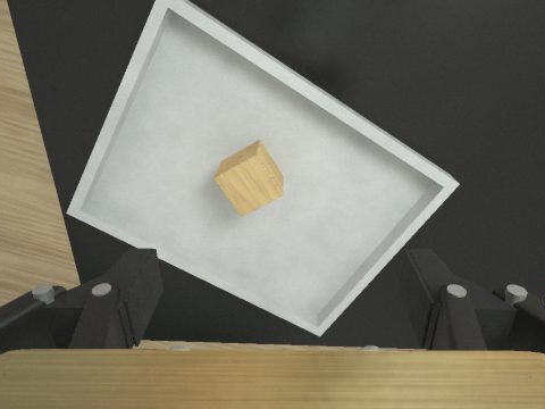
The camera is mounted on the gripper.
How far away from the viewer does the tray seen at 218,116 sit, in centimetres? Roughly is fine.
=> It's roughly 27 centimetres from the lens.
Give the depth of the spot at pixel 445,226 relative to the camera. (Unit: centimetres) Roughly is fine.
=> The camera is 30 centimetres from the spot at pixel 445,226.
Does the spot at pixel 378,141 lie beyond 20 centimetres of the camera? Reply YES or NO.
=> YES.
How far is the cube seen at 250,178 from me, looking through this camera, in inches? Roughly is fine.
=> It's about 10 inches away.
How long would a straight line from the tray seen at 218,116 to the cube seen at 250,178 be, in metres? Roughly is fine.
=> I'd say 0.05 metres.
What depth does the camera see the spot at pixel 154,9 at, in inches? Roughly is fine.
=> Estimated at 9 inches.
